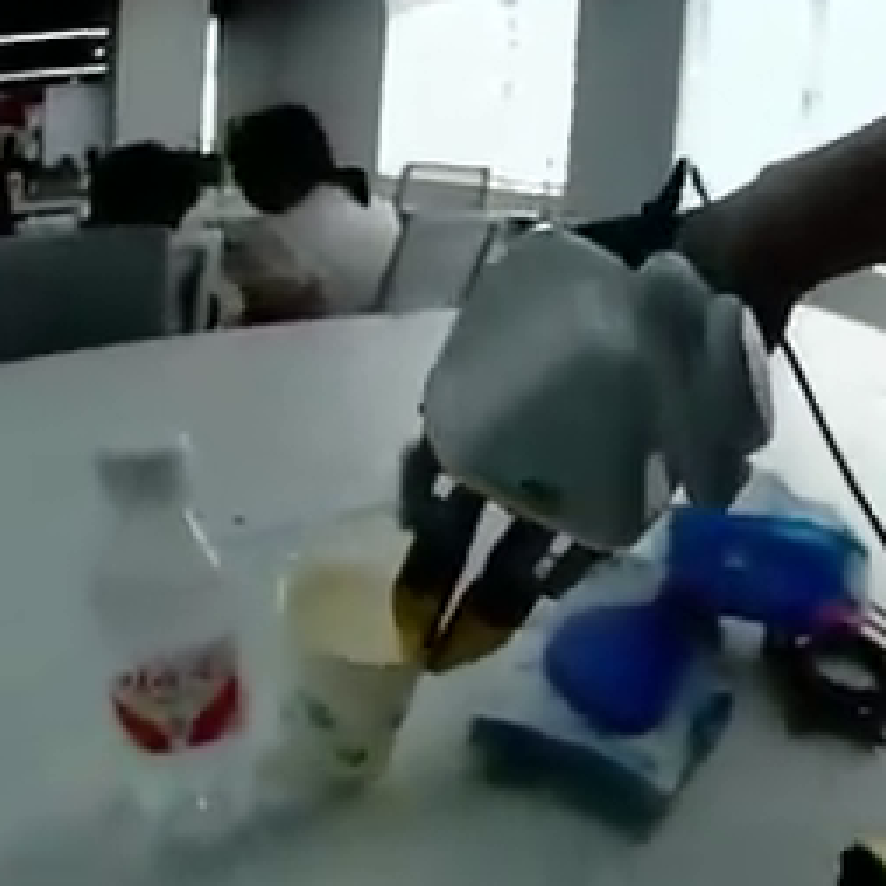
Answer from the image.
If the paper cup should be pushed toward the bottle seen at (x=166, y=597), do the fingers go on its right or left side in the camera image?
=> right
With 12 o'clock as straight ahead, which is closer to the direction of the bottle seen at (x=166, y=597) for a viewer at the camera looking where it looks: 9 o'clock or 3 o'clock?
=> 9 o'clock
